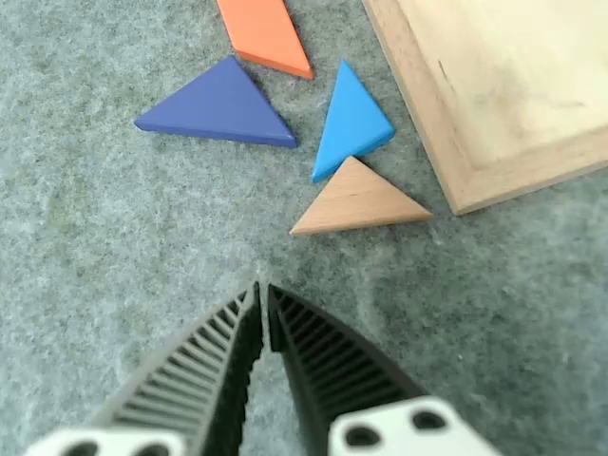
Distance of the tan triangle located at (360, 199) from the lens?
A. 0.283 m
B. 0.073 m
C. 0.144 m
C
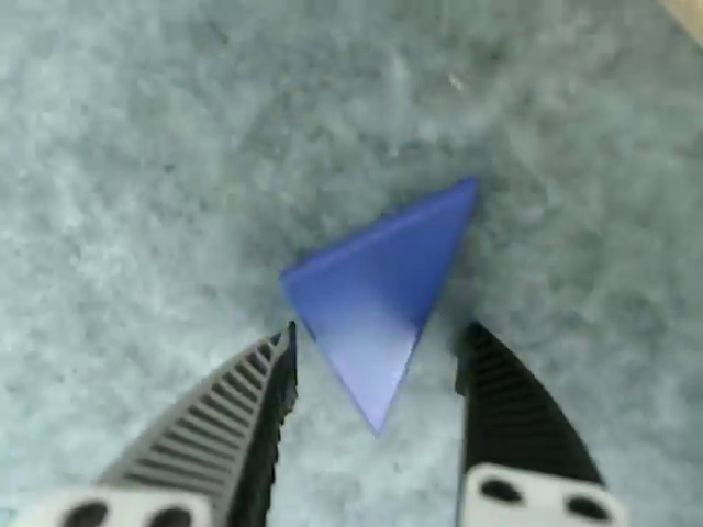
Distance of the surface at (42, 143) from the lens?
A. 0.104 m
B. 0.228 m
A
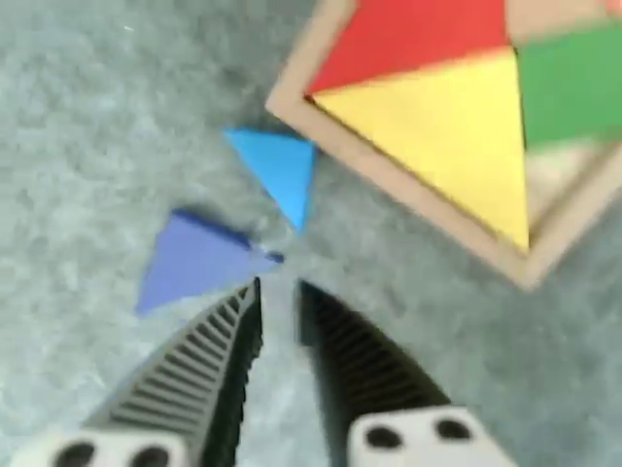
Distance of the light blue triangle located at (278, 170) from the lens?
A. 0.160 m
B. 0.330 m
A
